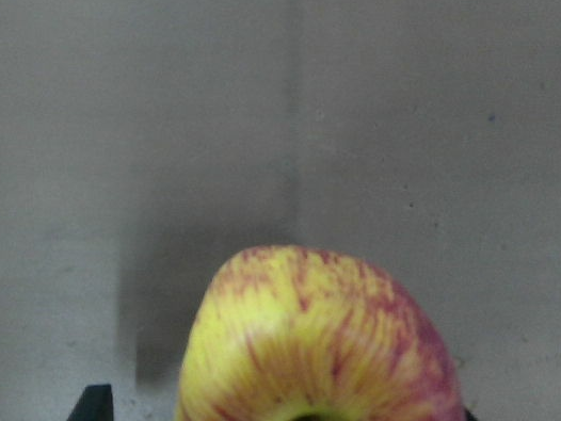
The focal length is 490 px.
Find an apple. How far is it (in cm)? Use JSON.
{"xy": [318, 370], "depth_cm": 9.8}
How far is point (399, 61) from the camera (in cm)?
14.7
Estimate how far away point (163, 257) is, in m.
0.149
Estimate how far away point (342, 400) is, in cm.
10.0
